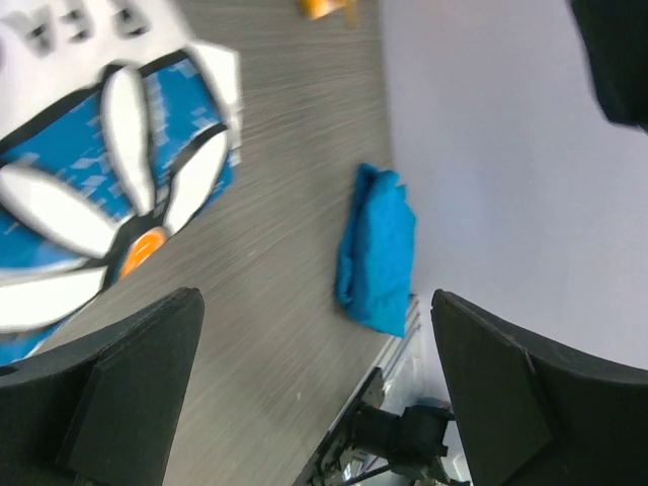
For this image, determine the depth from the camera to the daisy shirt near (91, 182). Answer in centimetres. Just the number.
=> 20.8
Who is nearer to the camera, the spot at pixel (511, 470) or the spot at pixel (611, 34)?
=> spot at pixel (511, 470)
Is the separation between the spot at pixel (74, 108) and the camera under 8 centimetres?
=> Nope
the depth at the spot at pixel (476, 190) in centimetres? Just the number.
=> 66.6
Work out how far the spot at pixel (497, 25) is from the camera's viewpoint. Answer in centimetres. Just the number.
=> 55.8
